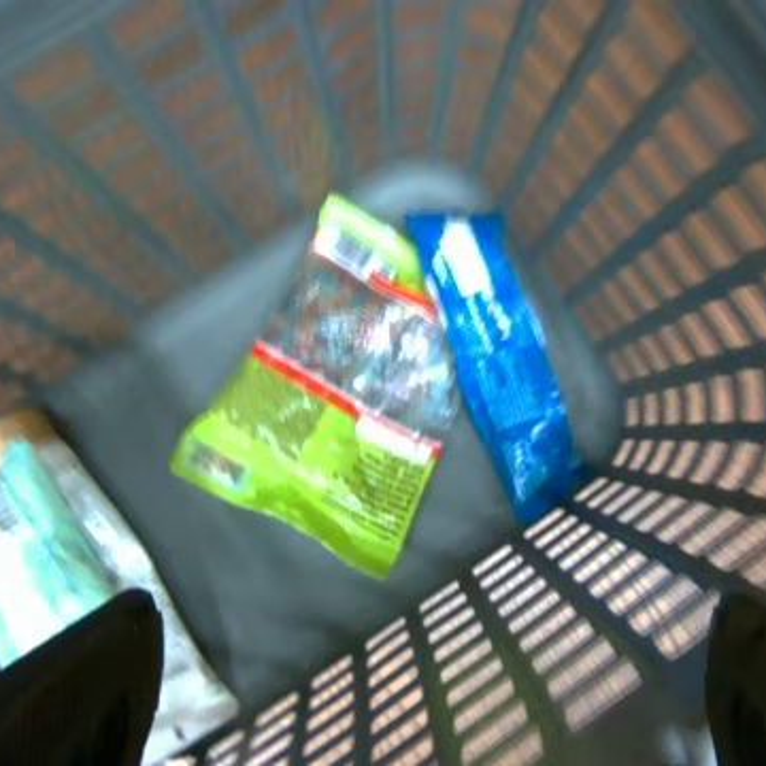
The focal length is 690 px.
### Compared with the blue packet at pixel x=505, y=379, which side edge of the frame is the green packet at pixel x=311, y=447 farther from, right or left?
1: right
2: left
1

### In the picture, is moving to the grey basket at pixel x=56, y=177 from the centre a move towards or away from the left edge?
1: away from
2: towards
2

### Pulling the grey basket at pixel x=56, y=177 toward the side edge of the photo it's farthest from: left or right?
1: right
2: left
1

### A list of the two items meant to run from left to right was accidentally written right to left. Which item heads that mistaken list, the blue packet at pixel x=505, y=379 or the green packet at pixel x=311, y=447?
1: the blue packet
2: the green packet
1

